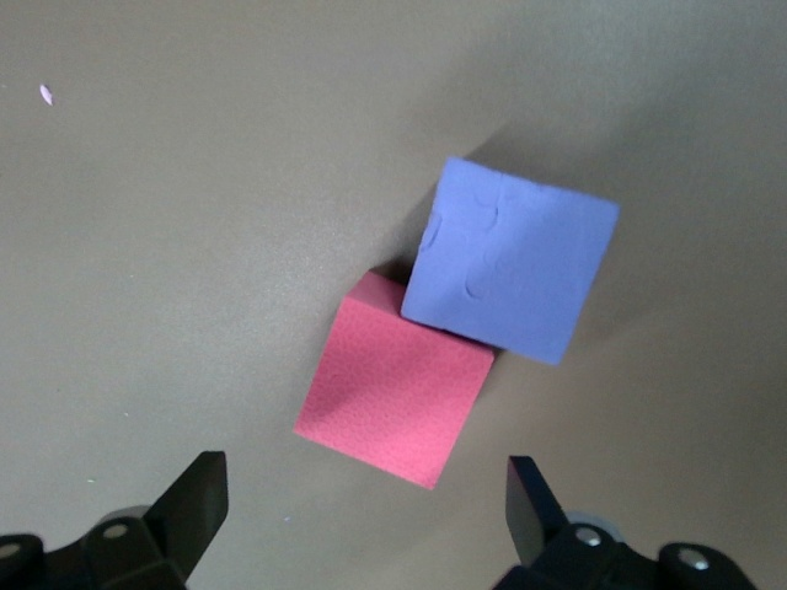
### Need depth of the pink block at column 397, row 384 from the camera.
178 mm

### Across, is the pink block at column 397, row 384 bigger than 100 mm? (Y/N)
N

